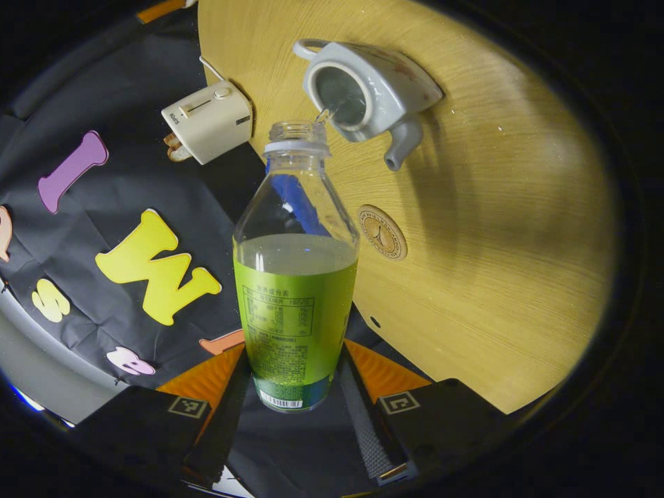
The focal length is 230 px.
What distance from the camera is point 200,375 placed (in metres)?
0.081

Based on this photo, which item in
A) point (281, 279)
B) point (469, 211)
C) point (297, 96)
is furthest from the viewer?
point (297, 96)

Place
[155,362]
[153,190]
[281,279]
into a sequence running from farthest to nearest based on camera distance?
[155,362] > [153,190] > [281,279]

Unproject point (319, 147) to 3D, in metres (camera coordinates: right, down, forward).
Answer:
(-0.004, -0.054, 0.094)

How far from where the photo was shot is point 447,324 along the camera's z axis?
0.311 m

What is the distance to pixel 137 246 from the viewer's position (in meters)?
0.461

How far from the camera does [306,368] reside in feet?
0.326

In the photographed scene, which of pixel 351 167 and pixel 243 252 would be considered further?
pixel 351 167

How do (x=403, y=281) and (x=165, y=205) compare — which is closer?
(x=403, y=281)

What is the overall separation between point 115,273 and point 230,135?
1.977 ft

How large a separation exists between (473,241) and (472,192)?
5.8 cm

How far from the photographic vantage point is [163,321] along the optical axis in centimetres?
54.7

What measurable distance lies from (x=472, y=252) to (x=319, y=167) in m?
0.180

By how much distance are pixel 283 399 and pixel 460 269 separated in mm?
225

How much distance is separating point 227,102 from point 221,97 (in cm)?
1.8

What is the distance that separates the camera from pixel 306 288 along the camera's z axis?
0.275 feet

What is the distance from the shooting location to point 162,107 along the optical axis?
360mm

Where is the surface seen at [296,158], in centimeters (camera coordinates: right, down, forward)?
(-1.5, -4.7, 9.3)

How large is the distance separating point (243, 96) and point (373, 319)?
776 millimetres

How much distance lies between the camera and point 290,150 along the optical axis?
90 mm

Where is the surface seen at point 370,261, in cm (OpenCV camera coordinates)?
(7.8, 2.7, 44.1)

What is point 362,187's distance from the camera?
28.6 cm
